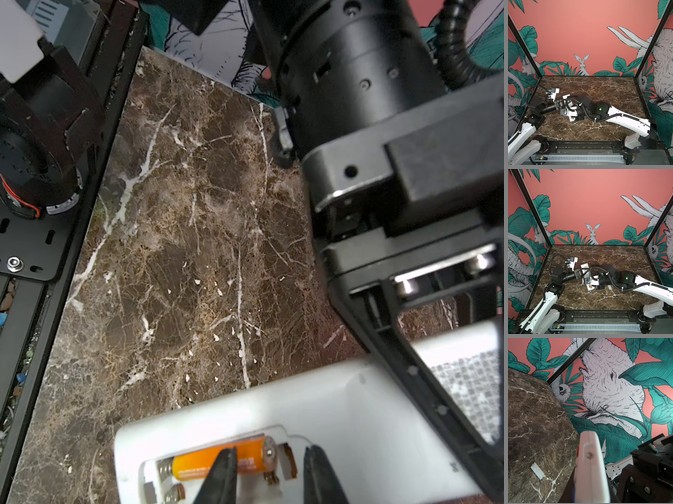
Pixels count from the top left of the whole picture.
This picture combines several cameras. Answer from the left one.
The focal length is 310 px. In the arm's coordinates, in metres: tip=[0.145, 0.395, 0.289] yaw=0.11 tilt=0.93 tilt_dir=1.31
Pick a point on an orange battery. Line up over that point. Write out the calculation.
Orange battery: at (198, 463)
Going straight down, the gripper lands at: (244, 458)
Offset right in the picture ≈ -0.011 m
Offset up in the picture ≈ -0.003 m
Picture right, in the arm's axes = (cos(yaw), sin(yaw)) = (cos(0.11), sin(0.11)) = (0.994, 0.110)
Picture up, in the arm's axes = (-sin(yaw), cos(yaw)) = (-0.110, 0.994)
Move = offset right × picture right + offset up × picture up = -0.011 × (0.994, 0.110) + (-0.003) × (-0.110, 0.994) = (-0.011, -0.004) m
Target = tip + move = (0.145, 0.395) + (-0.011, -0.004) = (0.134, 0.391) m
Length of the move = √((-0.011)² + (-0.004)²) = 0.012 m
Lined up to begin with (within 0.02 m)? 0.012 < 0.02, so yes
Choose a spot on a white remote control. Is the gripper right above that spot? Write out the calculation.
White remote control: at (357, 412)
Going straight down, the gripper lands at: (244, 458)
Offset right in the picture ≈ 0.034 m
Offset up in the picture ≈ 0.013 m
Picture right, in the arm's axes = (cos(yaw), sin(yaw)) = (cos(0.11), sin(0.11)) = (0.994, 0.110)
Picture up, in the arm's axes = (-sin(yaw), cos(yaw)) = (-0.110, 0.994)
Move = offset right × picture right + offset up × picture up = 0.034 × (0.994, 0.110) + 0.013 × (-0.110, 0.994) = (0.032, 0.017) m
Target = tip + move = (0.145, 0.395) + (0.032, 0.017) = (0.177, 0.412) m
Length of the move = √(0.032² + 0.017²) = 0.036 m
Lined up (within 0.02 m)? 0.036 ≥ 0.02, so no
